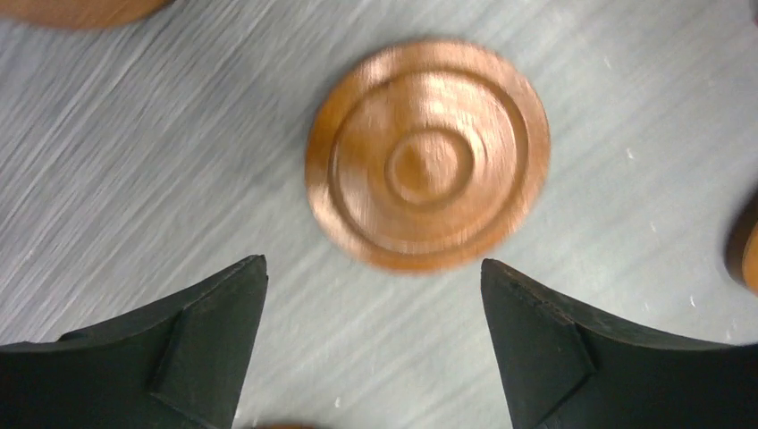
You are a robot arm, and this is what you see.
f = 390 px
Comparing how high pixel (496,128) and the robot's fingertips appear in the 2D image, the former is higher.
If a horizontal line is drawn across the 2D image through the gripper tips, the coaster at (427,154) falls above it.
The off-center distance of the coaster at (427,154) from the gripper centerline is 2.4 centimeters to the right.
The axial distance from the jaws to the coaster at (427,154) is 4.8 centimeters.
